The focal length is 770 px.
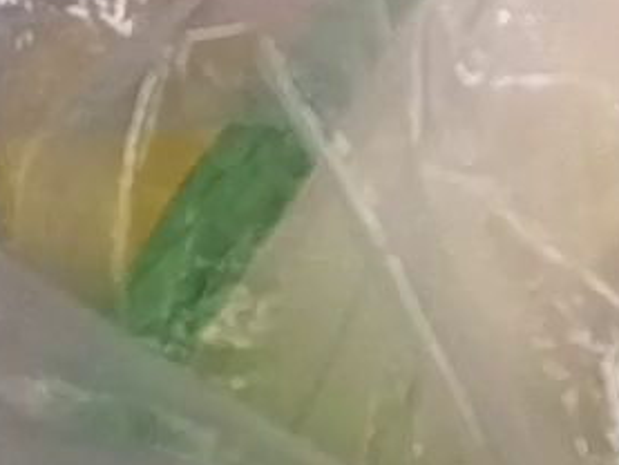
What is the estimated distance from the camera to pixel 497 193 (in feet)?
0.606

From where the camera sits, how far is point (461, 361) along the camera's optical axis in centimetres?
16.7

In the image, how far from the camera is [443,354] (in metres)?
0.168

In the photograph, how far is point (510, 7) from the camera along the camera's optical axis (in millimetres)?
206

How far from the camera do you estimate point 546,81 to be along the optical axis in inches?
7.63

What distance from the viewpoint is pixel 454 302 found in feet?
0.570

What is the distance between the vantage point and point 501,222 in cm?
18.1

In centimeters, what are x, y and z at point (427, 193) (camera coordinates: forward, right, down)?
(18.6, 2.9, -1.0)

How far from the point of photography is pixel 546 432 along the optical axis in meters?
0.158

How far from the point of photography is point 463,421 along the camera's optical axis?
16.1 centimetres
